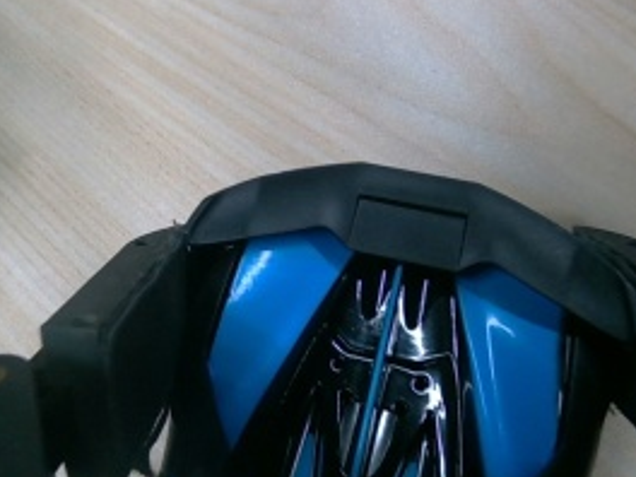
Report the depth value at the glossy blue-and-black toy at 391,355.

7.7 centimetres

Does the surface at 280,283 fall at a range of less than 10 centimetres from the camera? (Y/N)

Y

Can you tell how far the surface at 109,466 is from the camera?

6.7 centimetres

Can you see whether the surface at 59,321 or the surface at 160,150 is farther from the camera?

The surface at 160,150

Checking: how far is the surface at 449,162 from my camera right now?

11.6 centimetres

how far away is the surface at 485,463 from the camera in this shot

7.2 centimetres

